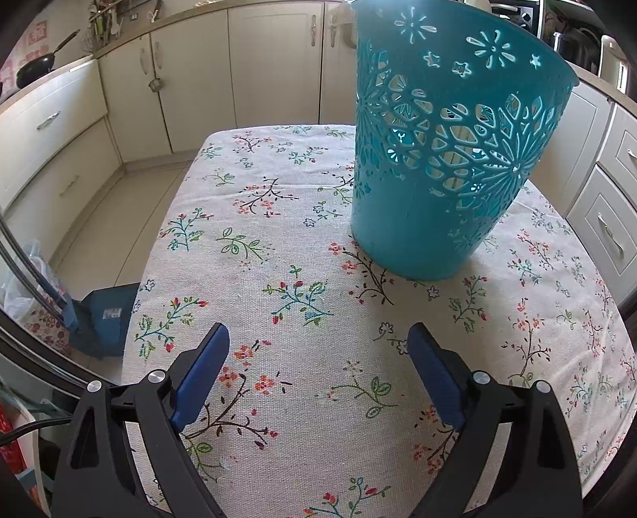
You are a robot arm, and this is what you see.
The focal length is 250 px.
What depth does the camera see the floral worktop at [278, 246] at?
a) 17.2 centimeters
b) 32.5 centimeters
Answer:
a)
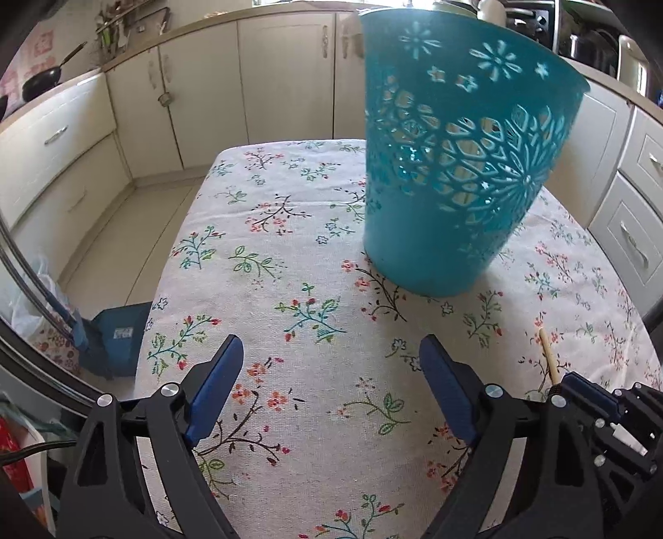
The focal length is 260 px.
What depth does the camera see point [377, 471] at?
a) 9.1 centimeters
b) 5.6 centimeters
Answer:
a)
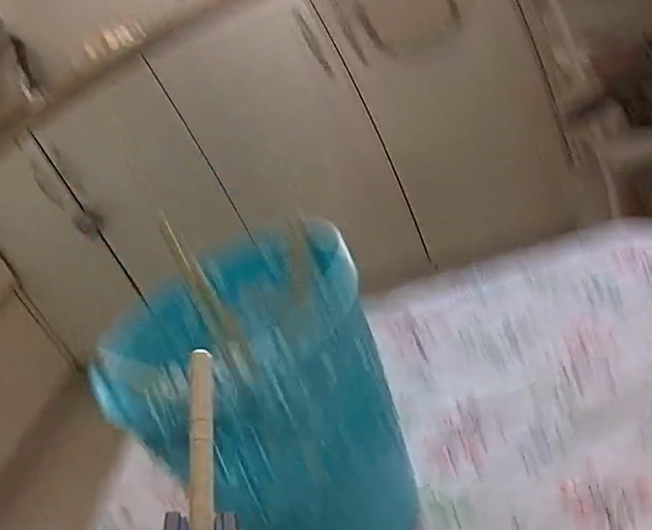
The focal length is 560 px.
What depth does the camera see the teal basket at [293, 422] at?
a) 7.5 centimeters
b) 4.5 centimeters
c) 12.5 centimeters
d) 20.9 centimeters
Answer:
d)
